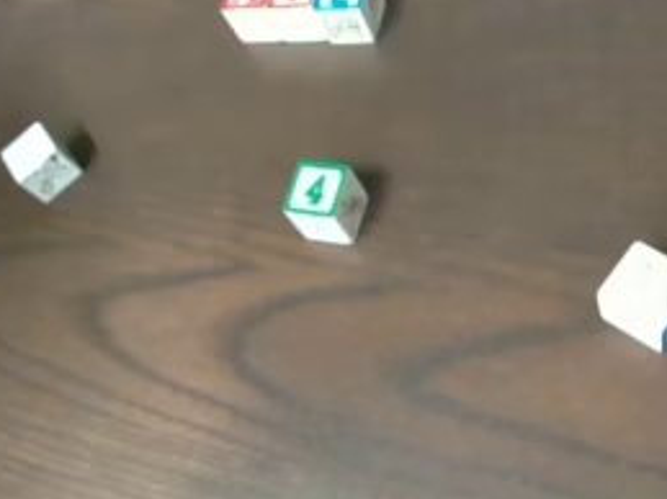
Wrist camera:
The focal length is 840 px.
Q: Distance of pixel column 130, row 425 from the lens?
a: 26.6 centimeters
b: 16.4 centimeters
c: 69.6 centimeters
d: 43.0 centimeters
A: d
Q: Do you think pixel column 315, row 29 or pixel column 439, row 240 is closer to the camera?
a: pixel column 439, row 240
b: pixel column 315, row 29
A: a
Q: please estimate depth for pixel column 392, row 42
a: 101.6 centimeters
b: 47.8 centimeters
A: b
Q: How far do you reckon pixel column 585, row 204 is from pixel column 439, row 240?
a: 7.2 centimeters
b: 3.7 centimeters
A: a
Q: Tell me if pixel column 343, row 443 is farther away than pixel column 57, row 353.
a: Yes
b: No
A: b
Q: Report the depth value at pixel column 585, row 204.
a: 22.4 centimeters
b: 39.6 centimeters
c: 70.0 centimeters
A: b
